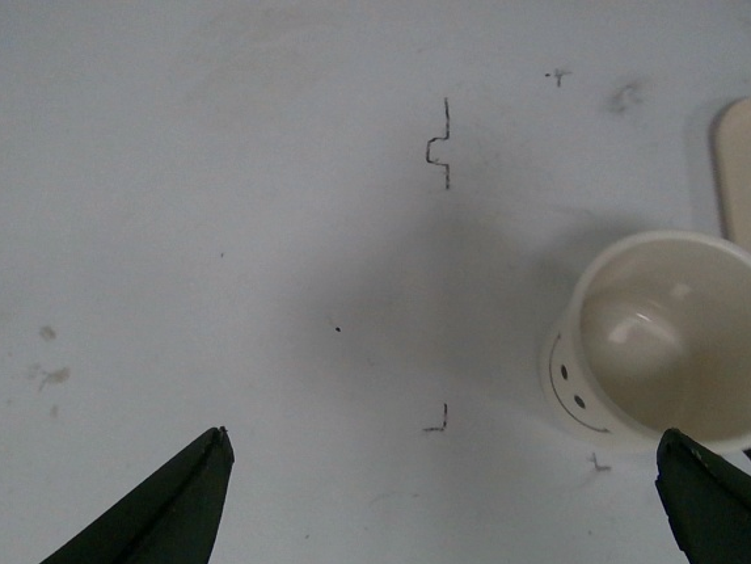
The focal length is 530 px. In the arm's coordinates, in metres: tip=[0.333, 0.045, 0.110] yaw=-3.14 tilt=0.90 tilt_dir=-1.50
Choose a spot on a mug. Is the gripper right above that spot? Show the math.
Mug: at (678, 333)
Where the gripper would land: (424, 494)
Error right in the image ≈ 0.143 m
Error up in the image ≈ 0.087 m
Image right, in the arm's axes = (cos(yaw), sin(yaw)) = (cos(-3.14), sin(-3.14)) = (-1.000, -0.002)
Image up, in the arm's axes = (-sin(yaw), cos(yaw)) = (0.002, -1.000)
Move = error right × image right + error up × image up = 0.143 × (-1.000, -0.002) + 0.087 × (0.002, -1.000) = (-0.143, -0.087) m
Goal = tip + move = (0.333, 0.045) + (-0.143, -0.087) = (0.190, -0.042) m
Distance to move = √((-0.143)² + (-0.087)²) = 0.167 m
Lined up (within 0.02 m)? 0.167 ≥ 0.02, so no
